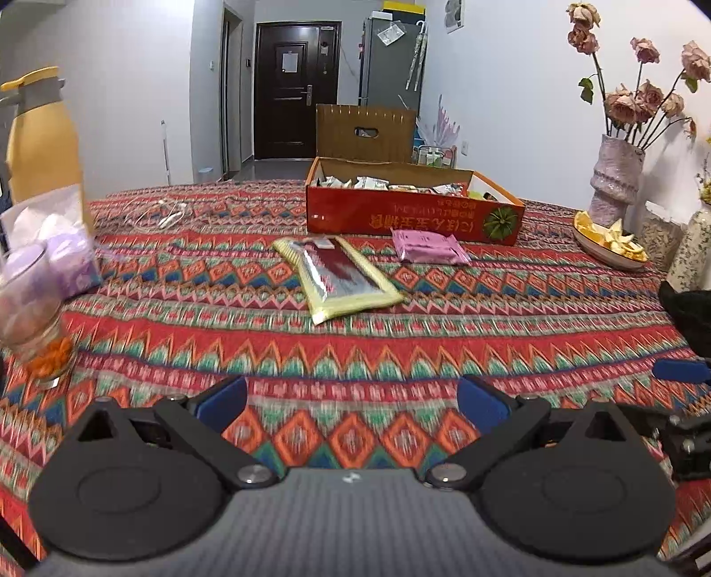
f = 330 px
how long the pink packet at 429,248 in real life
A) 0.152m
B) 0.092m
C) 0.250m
B
